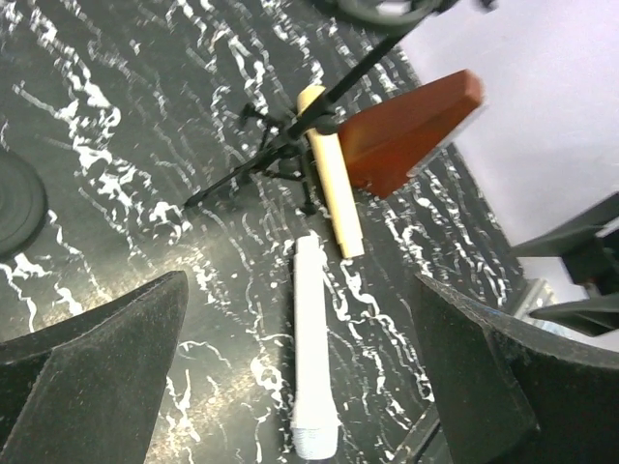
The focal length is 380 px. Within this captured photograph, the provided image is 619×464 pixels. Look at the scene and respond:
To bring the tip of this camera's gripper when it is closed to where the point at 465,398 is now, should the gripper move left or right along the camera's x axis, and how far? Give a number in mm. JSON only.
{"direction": "right", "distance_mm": 45}

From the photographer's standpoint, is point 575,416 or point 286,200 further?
point 286,200

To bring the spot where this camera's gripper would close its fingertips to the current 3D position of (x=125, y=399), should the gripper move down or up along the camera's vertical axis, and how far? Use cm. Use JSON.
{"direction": "down", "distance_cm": 2.5}

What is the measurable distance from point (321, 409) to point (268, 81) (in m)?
0.417

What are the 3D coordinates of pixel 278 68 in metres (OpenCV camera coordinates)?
(-0.035, -0.238, 0.537)

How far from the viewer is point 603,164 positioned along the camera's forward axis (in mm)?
612

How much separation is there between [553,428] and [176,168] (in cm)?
40.5

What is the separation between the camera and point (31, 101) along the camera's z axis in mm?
352

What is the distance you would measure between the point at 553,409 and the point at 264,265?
0.382 metres

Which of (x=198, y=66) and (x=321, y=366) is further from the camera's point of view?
(x=198, y=66)

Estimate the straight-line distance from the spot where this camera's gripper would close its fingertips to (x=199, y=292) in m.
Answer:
0.263

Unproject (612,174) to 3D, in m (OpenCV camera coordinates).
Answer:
(0.505, -0.099, 0.609)

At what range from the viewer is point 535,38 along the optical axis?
0.605 metres

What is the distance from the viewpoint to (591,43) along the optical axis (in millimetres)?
564

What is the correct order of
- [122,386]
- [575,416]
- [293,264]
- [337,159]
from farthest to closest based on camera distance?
[337,159]
[293,264]
[122,386]
[575,416]

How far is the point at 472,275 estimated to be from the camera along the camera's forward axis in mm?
649

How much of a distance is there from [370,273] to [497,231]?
0.359m

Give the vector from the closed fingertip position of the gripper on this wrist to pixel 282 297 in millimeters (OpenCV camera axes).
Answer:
(-21, 53, 289)

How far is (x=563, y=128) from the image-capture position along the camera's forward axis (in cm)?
62.8

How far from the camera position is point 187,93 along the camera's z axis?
445mm

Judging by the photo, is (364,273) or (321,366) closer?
(321,366)

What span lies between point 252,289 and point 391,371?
220mm

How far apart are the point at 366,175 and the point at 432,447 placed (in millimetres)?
377

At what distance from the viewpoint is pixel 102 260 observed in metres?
0.347

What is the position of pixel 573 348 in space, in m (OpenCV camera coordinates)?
(0.055, 0.023, 0.076)

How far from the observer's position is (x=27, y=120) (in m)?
0.346

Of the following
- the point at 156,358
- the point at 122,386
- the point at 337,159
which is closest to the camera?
the point at 122,386
